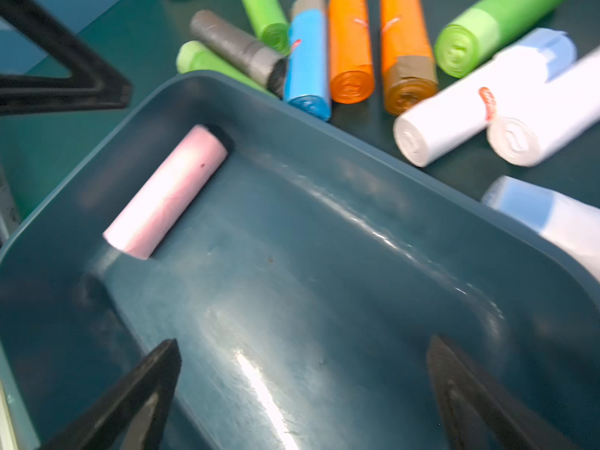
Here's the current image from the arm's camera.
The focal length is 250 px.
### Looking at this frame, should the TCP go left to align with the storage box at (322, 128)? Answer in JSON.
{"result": false}

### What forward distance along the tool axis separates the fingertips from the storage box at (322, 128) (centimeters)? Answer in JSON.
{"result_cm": 13}

